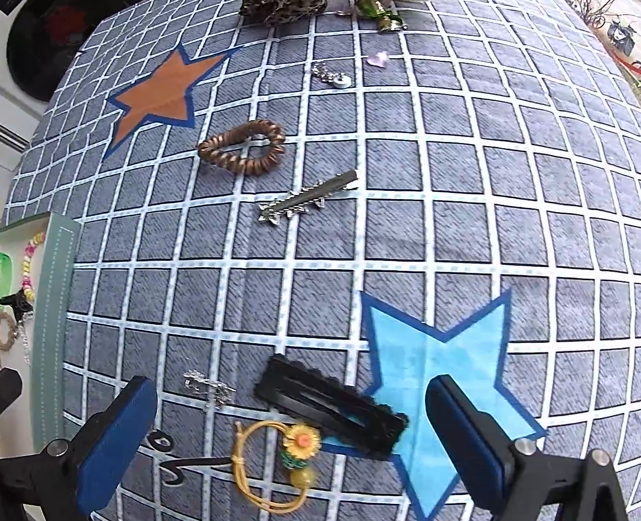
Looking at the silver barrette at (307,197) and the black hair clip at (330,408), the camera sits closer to the black hair clip.
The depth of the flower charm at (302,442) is 14.6 centimeters.
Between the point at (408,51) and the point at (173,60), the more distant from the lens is the point at (173,60).
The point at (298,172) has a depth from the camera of 19.7 centimeters.
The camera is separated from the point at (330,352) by 16.4 centimeters.
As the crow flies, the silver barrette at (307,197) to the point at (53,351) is 23.1 centimeters.
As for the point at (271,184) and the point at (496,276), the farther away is the point at (271,184).
